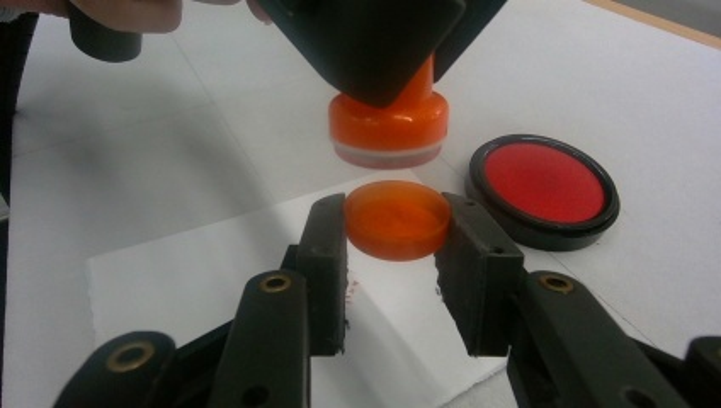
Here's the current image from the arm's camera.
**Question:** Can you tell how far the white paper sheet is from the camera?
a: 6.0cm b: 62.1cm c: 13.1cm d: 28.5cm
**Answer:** c

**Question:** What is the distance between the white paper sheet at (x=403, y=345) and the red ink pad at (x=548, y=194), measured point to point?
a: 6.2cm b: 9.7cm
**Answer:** b

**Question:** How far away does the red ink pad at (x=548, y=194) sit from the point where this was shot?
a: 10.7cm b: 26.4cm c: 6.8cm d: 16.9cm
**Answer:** d

